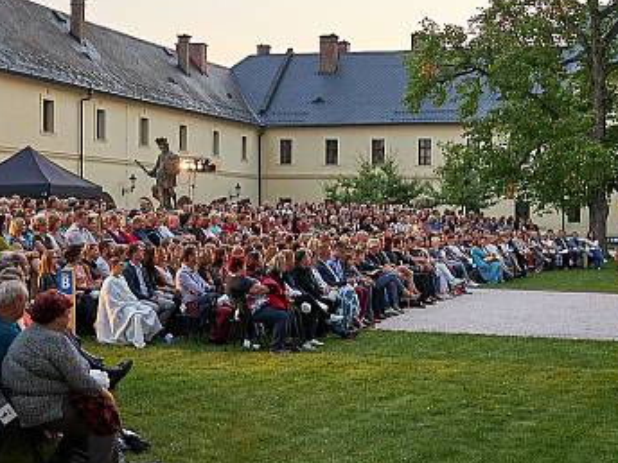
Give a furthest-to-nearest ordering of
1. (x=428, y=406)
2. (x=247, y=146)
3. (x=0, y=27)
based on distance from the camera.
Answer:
1. (x=247, y=146)
2. (x=0, y=27)
3. (x=428, y=406)

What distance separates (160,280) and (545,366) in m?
5.88

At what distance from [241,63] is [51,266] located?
56899 millimetres

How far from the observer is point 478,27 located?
3787cm

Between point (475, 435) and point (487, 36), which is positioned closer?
point (475, 435)

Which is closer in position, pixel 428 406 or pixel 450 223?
pixel 428 406

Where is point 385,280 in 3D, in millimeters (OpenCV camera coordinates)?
(1325, 854, 19731)

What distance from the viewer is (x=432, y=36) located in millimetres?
38341

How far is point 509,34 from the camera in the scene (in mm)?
36930

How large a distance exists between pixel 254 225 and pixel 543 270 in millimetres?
12172

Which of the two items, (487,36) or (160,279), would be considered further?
(487,36)

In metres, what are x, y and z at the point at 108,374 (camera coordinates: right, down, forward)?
(-1.62, 1.16, 9.34)

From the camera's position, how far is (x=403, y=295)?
21.1 metres

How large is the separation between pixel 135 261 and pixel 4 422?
8397 millimetres

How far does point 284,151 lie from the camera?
6522 centimetres

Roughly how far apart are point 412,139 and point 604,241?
26190 millimetres

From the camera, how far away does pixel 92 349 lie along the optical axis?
46.4ft

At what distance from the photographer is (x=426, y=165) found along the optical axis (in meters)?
63.6

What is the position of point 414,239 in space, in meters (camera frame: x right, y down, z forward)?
(2.29, 0.17, 24.76)

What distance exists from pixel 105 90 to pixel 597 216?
21.7m

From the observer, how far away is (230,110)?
62237 mm

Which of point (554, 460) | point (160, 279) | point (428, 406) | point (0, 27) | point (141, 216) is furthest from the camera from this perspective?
point (0, 27)

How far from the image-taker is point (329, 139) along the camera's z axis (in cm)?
6443
